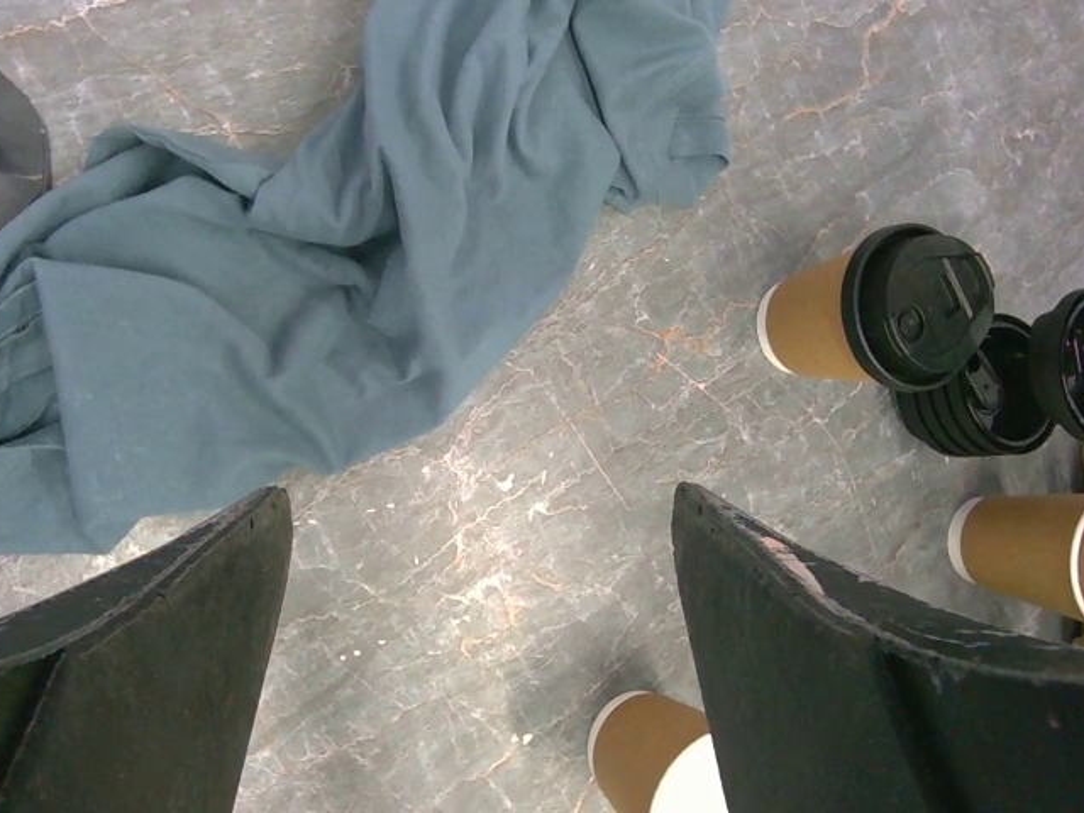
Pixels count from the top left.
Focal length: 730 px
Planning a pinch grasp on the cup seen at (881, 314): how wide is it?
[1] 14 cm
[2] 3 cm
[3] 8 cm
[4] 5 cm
3

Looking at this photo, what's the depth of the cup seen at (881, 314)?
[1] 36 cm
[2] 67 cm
1

